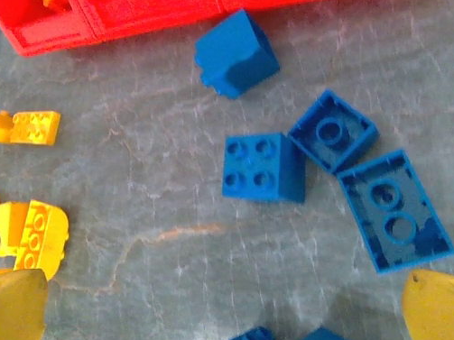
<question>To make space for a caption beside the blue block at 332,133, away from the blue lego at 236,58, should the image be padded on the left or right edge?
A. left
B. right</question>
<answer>B</answer>
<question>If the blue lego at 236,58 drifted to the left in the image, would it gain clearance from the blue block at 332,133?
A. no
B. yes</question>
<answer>B</answer>
